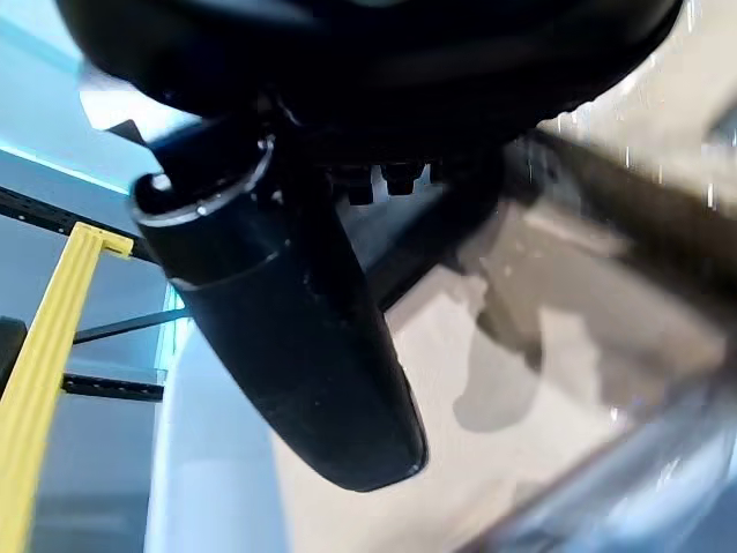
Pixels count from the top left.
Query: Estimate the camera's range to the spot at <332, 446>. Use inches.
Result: Roughly 3.2 in.
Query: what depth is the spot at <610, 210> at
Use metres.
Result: That's 0.151 m.
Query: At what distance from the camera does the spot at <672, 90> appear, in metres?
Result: Estimated at 0.129 m.
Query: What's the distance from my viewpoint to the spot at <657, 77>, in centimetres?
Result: Depth: 13.4 cm.
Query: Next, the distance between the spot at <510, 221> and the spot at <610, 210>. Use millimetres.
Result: ~50 mm
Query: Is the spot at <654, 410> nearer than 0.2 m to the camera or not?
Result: yep
